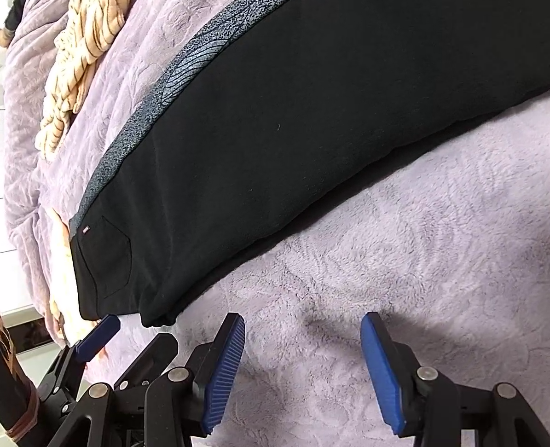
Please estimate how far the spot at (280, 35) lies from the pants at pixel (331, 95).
6.9 centimetres.

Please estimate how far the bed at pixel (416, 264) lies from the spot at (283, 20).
18.0 centimetres.

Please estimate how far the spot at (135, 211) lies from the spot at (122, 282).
9.8 centimetres.

